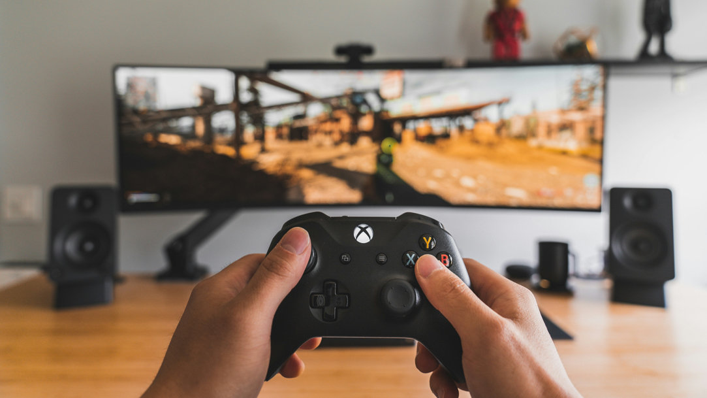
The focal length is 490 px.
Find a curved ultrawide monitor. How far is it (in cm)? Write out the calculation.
Location: (361, 138)
Edge pixels: (117, 138), (602, 138)
Size in pixels = 602 - 117 = 485 px
Real size ≈ 111.4 cm
Distance from the camera = focal length * real size / size in pixels = 490 * 111.4 / 485 = 112.5 cm
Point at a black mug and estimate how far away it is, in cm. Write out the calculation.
Location: (553, 265)
Edge pixels: (553, 289), (554, 242)
Size in pixels = sqrt((554 - 553)^2 + (289 - 242)^2) = 47 px
Real size ≈ 11.1 cm
Distance from the camera = focal length * real size / size in pixels = 490 * 11.1 / 47 = 115.7 cm
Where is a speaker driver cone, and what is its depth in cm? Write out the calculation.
Location: (83, 244)
Edge pixels: (54, 246), (110, 242)
Size in pixels = sqrt((110 - 54)^2 + (246 - 242)^2) = 56 px
Real size ≈ 12.2 cm
Distance from the camera = focal length * real size / size in pixels = 490 * 12.2 / 56 = 106.8 cm
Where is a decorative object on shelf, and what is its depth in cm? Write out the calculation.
Location: (576, 45)
Edge pixels: (552, 49), (596, 42)
Size in pixels = sqrt((596 - 552)^2 + (49 - 42)^2) = 45 px
Real size ≈ 11.7 cm
Distance from the camera = focal length * real size / size in pixels = 490 * 11.7 / 45 = 127.4 cm
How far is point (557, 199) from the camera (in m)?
1.10
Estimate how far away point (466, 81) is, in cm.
111.6
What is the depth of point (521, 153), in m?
1.10
